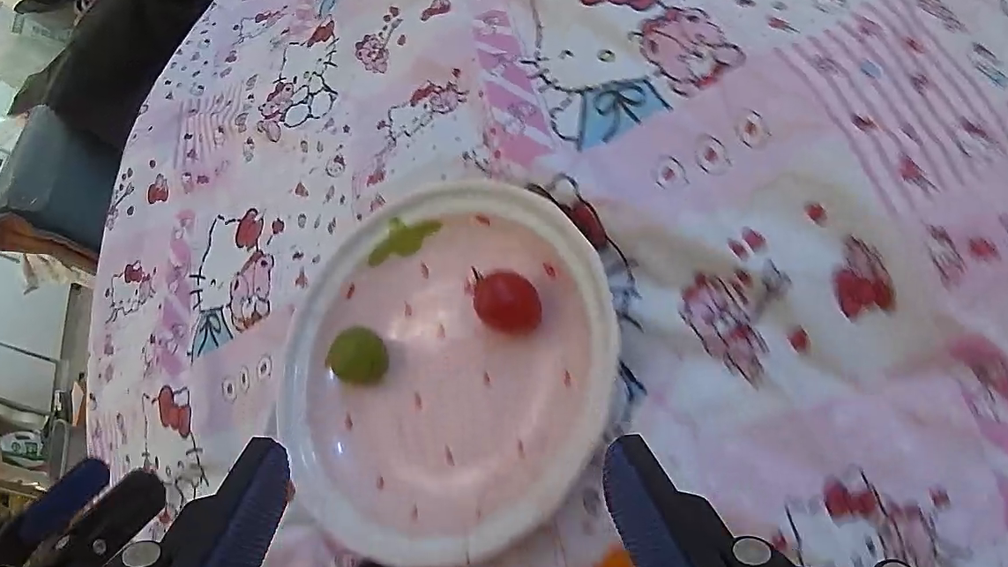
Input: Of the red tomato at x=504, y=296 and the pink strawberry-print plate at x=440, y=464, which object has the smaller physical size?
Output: The red tomato
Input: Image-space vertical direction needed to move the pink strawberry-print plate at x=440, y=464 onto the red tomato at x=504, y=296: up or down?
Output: Up
